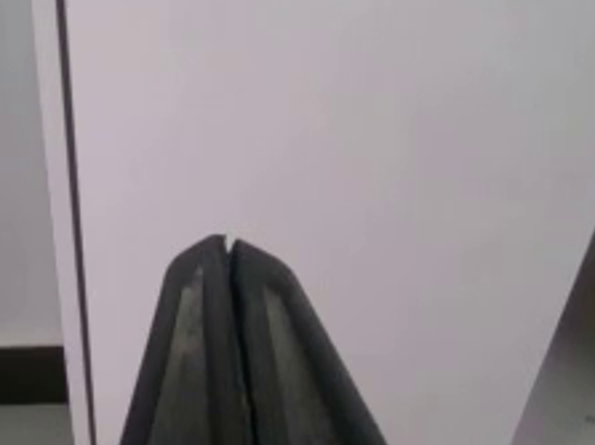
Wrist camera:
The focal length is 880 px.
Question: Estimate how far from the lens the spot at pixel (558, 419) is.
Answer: I'd say 628 millimeters.

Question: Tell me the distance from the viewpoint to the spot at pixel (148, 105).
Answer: 328 millimeters.

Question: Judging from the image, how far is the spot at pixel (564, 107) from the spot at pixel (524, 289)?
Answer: ~92 millimeters

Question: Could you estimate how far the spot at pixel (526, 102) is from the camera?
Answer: That's 359 millimeters.

